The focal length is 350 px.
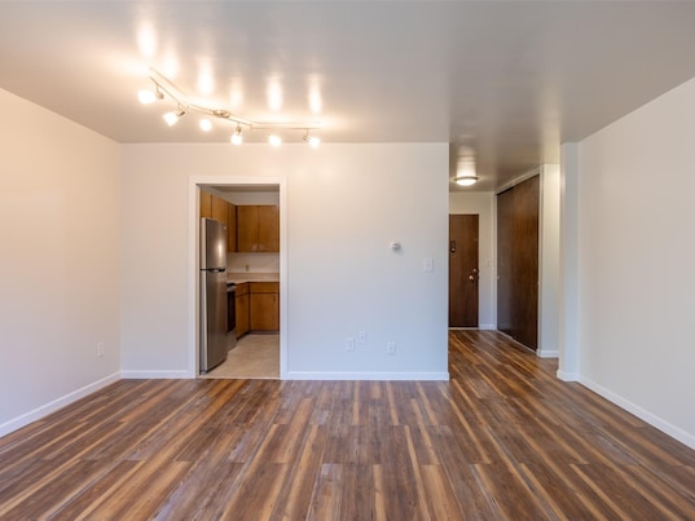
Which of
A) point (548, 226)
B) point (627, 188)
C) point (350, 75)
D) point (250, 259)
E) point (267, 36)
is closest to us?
point (267, 36)

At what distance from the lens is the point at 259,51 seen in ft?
6.72

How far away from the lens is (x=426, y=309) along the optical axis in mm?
3715

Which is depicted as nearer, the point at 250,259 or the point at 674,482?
the point at 674,482

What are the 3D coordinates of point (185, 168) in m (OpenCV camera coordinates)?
(-1.74, -1.00, 3.86)

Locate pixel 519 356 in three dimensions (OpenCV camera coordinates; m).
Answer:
(2.34, 1.30, 4.61)

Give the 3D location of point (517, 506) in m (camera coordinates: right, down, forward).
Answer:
(0.90, 1.30, 1.80)

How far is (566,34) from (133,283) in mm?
4294

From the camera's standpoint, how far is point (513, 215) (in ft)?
17.9

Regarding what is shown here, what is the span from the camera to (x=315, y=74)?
7.50 feet

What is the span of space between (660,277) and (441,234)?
184 cm

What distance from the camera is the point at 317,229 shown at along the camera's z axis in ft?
12.4

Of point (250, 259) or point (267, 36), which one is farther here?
point (250, 259)

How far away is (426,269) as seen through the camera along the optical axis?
3715mm

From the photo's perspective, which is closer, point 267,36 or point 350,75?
point 267,36

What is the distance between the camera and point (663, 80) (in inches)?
89.3

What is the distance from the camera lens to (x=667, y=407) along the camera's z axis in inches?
97.9

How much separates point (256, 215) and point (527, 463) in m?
5.28

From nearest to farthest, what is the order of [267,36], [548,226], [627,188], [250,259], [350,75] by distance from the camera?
[267,36]
[350,75]
[627,188]
[548,226]
[250,259]

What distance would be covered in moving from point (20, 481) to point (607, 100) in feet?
15.4

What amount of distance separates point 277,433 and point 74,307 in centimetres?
225

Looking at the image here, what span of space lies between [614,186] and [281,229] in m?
3.25

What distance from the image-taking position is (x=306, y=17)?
176 cm
